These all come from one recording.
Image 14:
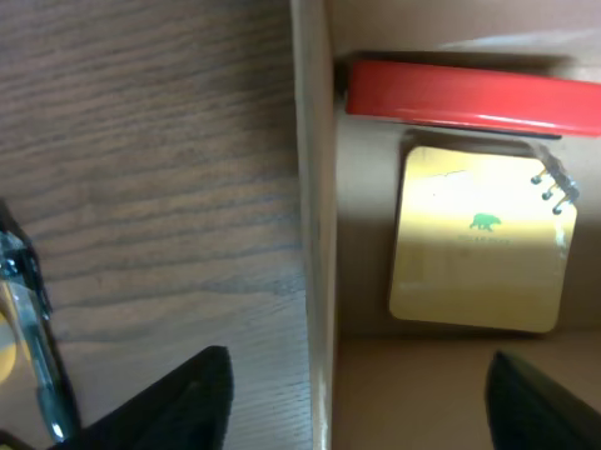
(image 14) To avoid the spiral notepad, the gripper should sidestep left.
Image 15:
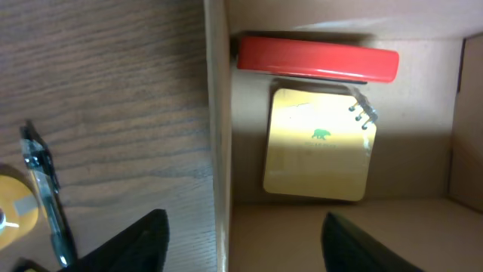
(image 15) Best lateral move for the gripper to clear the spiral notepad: left.
